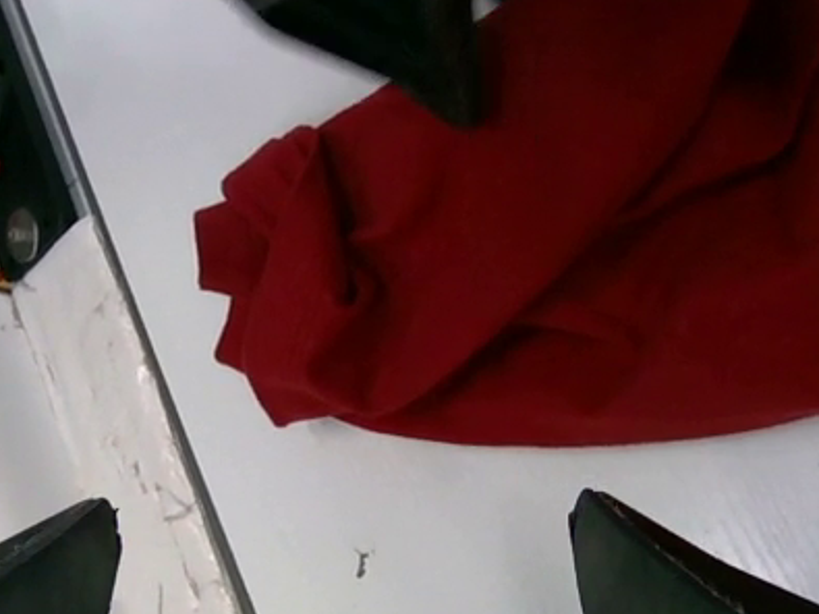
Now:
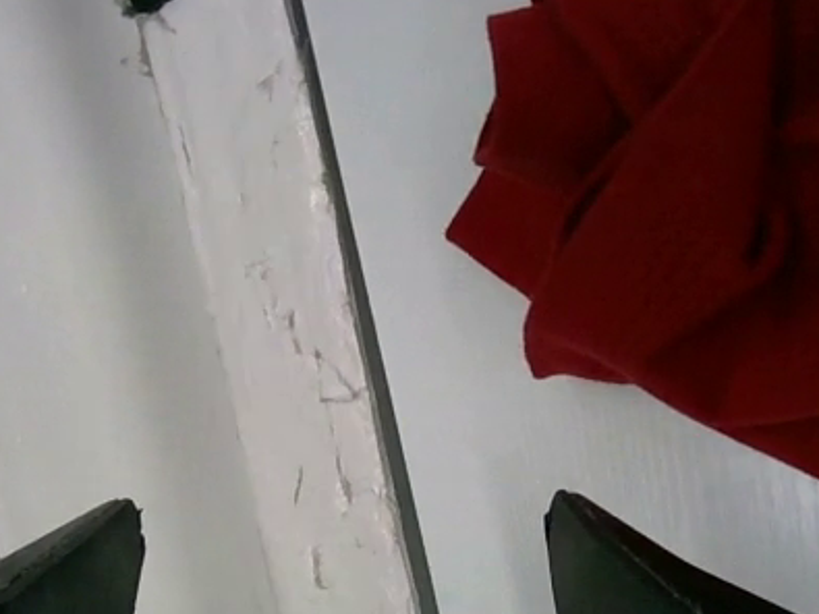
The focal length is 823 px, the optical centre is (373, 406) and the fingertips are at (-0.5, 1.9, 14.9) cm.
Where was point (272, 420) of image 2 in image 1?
[134, 554]
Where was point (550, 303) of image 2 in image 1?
[251, 356]
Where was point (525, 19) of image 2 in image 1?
[215, 210]
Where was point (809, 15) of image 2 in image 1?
[348, 177]
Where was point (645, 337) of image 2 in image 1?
[301, 357]
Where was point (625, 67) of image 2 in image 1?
[263, 219]
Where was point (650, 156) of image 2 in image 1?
[279, 257]
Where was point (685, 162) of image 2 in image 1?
[296, 256]
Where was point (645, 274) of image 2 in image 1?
[293, 321]
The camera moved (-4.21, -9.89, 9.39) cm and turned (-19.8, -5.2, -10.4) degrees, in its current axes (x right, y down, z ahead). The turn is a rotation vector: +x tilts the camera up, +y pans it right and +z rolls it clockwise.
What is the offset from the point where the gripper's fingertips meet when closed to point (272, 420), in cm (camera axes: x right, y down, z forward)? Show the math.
In image 1: (134, 554)
Lens distortion: small
Without the rotation = (134, 554) rotated by (19.8, 5.2, 10.4) degrees = (216, 230)
Disparity in y = 230 − 420 = -190 px
Pixels from centre = 230 − 406 = -176 px
Depth = (focal length × move down − pixels from centre × move ahead) / disparity = (823 × (-9.89) − (-176) × 9.39) / (-190) = (-8139.47 − (-1652.64)) / (-190) = -6486.83 / (-190) = 34.1 cm
Right of the camera = (x − centre x) × depth / focal length = (272 − 373) × 34.1 / 823 = -4.2 cm
Down from the camera = (y − centre y) × depth / focal length = (420 − 406) × 34.1 / 823 = 0.6 cm
From the fingertips = (right, down, depth) − fingertips = (-4.2, 0.6, 34.1) − (-0.5, 1.9, 14.9) = (-3.7, -1.3, 19.2) cm
Between the fingers? no
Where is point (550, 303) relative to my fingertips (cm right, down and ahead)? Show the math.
In image 1: (251, 356)
Lens distortion: small
Without the rotation = (251, 356) rotated by (19.8, 5.2, 10.4) degrees = (359, 38)
Disparity in y = 38 − 303 = -265 px
Pixels from centre = 38 − 406 = -368 px
Depth = (focal length × move down − pixels from centre × move ahead) / disparity = (823 × (-9.89) − (-368) × 9.39) / (-265) = (-8139.47 − (-3455.52)) / (-265) = -4683.95 / (-265) = 17.7 cm
Right of the camera = (x − centre x) × depth / focal length = (550 − 373) × 17.7 / 823 = 3.8 cm
Down from the camera = (y − centre y) × depth / focal length = (303 − 406) × 17.7 / 823 = -2.2 cm
From the fingertips = (right, down, depth) − fingertips = (3.8, -2.2, 17.7) − (-0.5, 1.9, 14.9) = (4.3, -4.1, 2.8) cm
Between the fingers? no
